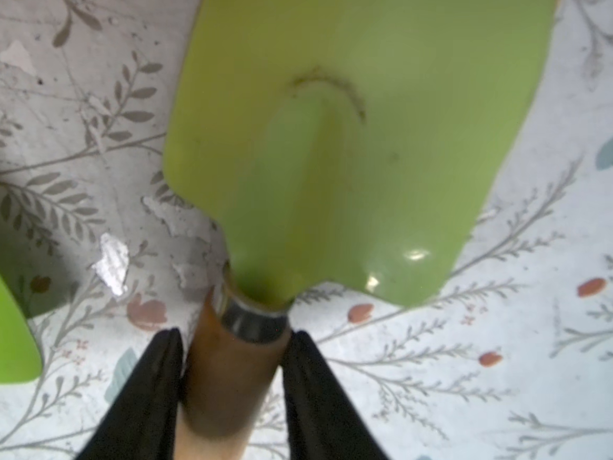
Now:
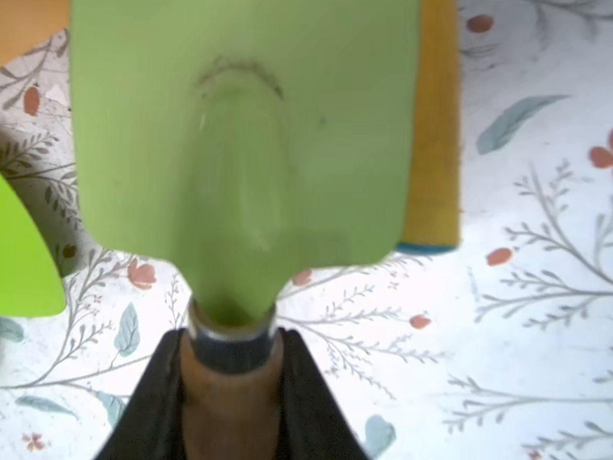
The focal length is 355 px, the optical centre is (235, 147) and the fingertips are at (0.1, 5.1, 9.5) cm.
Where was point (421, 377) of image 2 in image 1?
[481, 415]
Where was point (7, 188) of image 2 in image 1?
out of view
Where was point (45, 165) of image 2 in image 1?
[0, 164]
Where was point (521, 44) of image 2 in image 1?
out of view
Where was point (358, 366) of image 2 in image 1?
[412, 408]
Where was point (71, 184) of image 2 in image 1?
[43, 193]
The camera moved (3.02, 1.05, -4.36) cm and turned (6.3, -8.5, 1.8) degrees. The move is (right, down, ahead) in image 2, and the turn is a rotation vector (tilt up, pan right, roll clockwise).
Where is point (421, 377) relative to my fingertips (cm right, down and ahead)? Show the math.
In image 1: (481, 415)
Lens distortion: small
Without the rotation = (481, 415) rotated by (-6.3, 8.5, -1.8) degrees = (614, 516)
Parallax in x = 614 - 421 = 193 px
Pixels from centre = 614 - 235 = 379 px
Depth = (focal length * move right - pixels from centre * move ahead) / parallax = (355 * 3.02 - 379 * (-4.36)) / 193 = (1072.1 - (-1652.44)) / 193 = 2724.54 / 193 = 14.1 cm
Right of the camera ~ 7.5 cm
Down from the camera ~ 8.5 cm
Offset = (right, down, depth) - fingertips = (7.5, 8.5, 14.1) - (0.1, 5.1, 9.5) = (7.4, 3.4, 4.6) cm
Is that point where the fingertips would close? no
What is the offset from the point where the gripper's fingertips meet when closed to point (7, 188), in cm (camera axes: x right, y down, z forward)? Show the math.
In image 1: out of view, so can't triangulate
Depth by eye ~ 13.9 cm
Right of the camera = (x - centre x) * depth / focal length = (7 - 235) * 13.9 / 355 = -8.9 cm
Down from the camera = (y - centre y) * depth / focal length = (188 - 147) * 13.9 / 355 = 1.6 cm
Offset = (right, down, depth) - fingertips = (-8.9, 1.6, 13.9) - (0.1, 5.1, 9.5) = (-9.0, -3.5, 4.4) cm
Is that point where the fingertips would close? no
